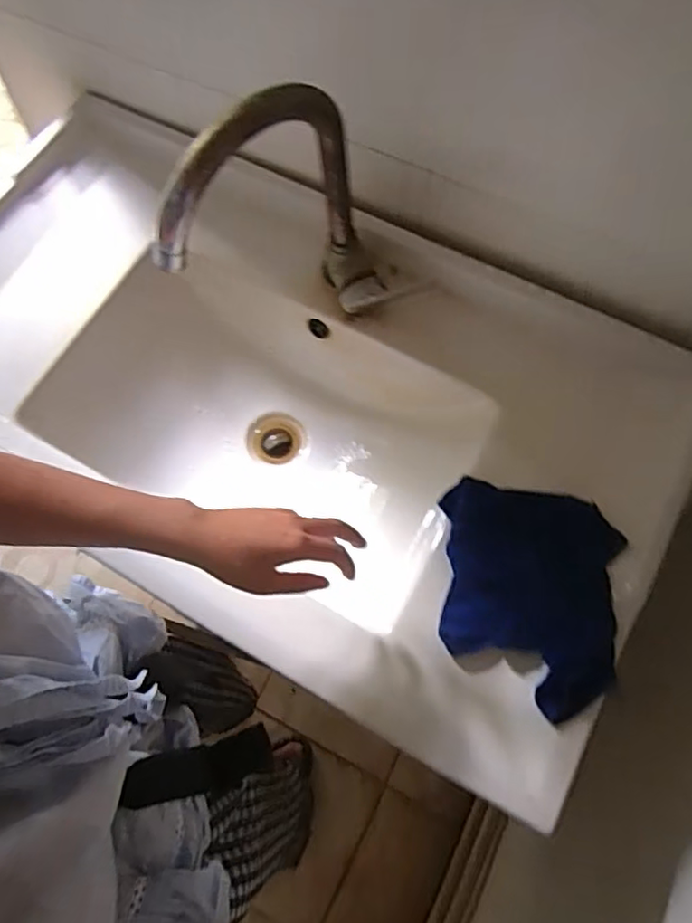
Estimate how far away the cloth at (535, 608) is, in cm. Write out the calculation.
Edge pixels: (552, 493), (552, 725)
Actual span: about 21.0 cm
Span in pixels = 725 - 493 = 232 px
Focal length: about 620 px
Depth = focal length * actual span / span in pixels = 620 * 21.0 / 232 = 56.1 cm
